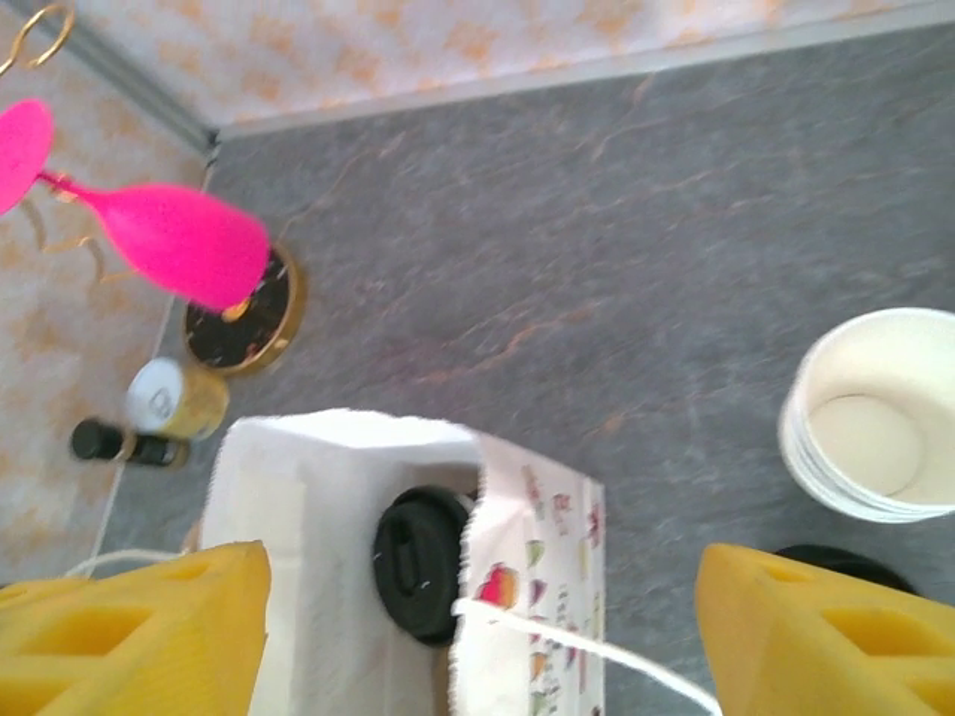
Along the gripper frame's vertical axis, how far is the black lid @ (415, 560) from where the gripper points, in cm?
Down 17.5 centimeters.
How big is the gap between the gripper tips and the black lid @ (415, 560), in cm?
Around 25.0 centimeters.
